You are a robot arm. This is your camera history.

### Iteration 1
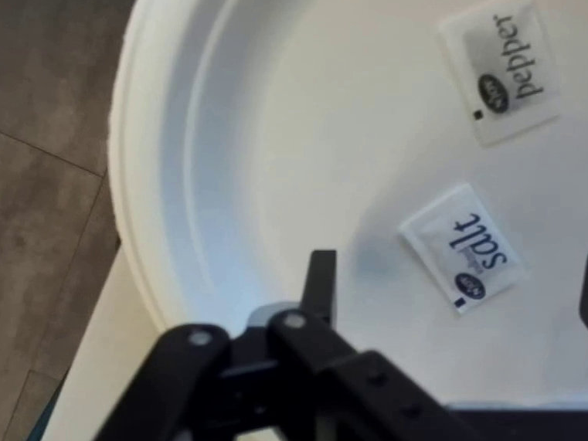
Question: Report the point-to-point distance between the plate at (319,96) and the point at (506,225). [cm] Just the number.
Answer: 7.0

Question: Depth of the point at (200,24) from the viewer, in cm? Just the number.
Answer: 15.1

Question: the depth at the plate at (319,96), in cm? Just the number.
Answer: 16.3


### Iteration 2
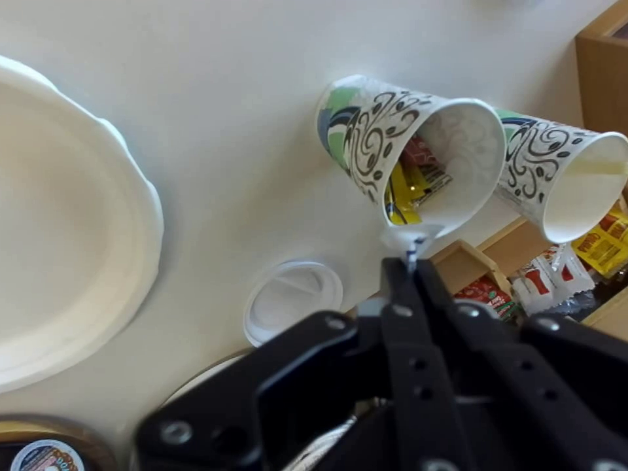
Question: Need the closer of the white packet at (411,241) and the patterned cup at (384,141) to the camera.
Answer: white packet

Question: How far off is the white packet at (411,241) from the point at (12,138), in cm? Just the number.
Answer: 23.3

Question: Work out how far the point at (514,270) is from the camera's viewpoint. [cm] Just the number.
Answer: 47.2

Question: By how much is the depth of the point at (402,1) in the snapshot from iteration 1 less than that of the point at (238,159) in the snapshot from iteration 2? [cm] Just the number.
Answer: 18.3

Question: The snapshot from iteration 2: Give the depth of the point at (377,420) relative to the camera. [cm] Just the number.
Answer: 9.0

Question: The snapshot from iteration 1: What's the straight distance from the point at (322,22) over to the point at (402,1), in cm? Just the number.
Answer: 2.3

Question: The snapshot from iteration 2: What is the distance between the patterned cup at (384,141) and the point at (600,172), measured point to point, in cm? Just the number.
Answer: 20.7

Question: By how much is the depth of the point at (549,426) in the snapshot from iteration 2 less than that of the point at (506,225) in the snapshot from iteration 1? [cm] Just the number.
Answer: 9.5

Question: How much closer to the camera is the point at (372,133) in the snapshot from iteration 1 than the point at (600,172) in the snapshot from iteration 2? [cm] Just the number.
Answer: 20.1

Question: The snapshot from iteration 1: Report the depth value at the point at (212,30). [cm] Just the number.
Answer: 15.3

